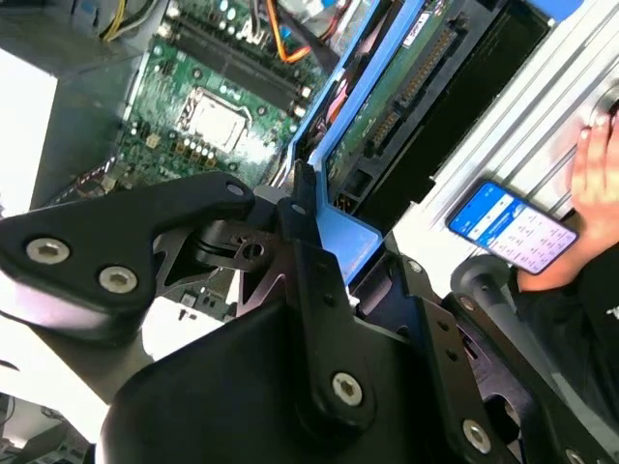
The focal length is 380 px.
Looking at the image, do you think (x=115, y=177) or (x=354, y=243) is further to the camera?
(x=115, y=177)

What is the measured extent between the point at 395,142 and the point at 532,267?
1.567 feet

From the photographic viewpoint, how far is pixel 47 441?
1.904 m

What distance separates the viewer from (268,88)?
390mm

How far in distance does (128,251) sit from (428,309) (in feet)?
0.236

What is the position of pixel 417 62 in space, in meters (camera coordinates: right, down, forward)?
(0.034, -0.052, 0.117)

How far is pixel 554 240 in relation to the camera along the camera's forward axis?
0.489m

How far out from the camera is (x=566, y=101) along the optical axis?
41.3cm

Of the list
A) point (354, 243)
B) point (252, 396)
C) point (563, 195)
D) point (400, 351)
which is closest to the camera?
point (252, 396)

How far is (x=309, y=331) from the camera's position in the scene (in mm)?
71

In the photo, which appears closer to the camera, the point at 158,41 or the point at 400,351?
the point at 400,351

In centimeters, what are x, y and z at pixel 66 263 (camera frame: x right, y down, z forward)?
(-4.0, 0.6, 6.3)

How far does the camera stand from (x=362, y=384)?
66mm

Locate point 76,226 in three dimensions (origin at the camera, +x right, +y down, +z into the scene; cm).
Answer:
(-4.3, -0.1, 7.1)

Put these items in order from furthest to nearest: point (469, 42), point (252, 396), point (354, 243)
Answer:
point (354, 243) > point (469, 42) > point (252, 396)

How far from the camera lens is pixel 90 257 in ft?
0.218

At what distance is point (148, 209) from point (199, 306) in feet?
0.965

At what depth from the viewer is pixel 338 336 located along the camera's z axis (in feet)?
0.241

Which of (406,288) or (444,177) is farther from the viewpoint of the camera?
(444,177)

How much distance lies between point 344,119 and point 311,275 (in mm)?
87

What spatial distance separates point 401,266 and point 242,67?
326mm

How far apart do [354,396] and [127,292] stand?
4.2 centimetres

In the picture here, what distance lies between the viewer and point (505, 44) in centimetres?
10.9
